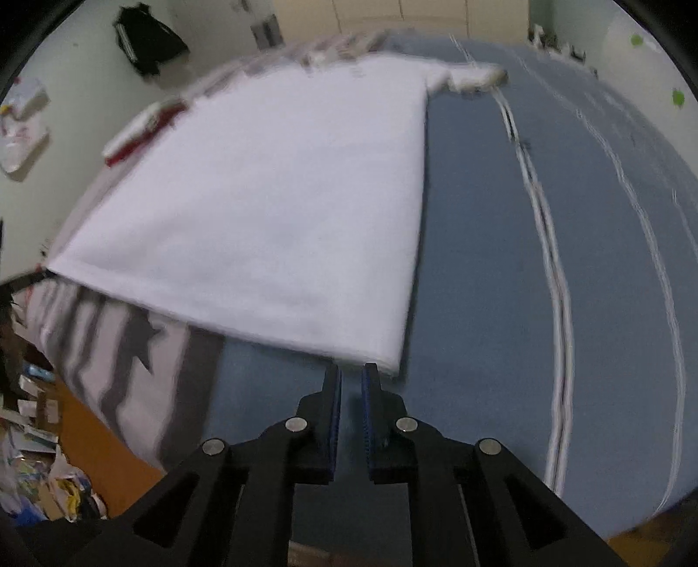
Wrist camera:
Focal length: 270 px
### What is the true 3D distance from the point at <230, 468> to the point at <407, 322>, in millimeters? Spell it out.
one hundred eighteen millimetres

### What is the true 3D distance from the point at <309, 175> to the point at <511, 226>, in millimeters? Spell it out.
one hundred seventy-two millimetres

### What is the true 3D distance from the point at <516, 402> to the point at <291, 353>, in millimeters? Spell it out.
one hundred thirty-three millimetres

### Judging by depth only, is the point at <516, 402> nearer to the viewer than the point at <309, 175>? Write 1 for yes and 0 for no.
1

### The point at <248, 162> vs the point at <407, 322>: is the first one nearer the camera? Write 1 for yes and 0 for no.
0

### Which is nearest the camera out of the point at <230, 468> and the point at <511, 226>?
the point at <230, 468>

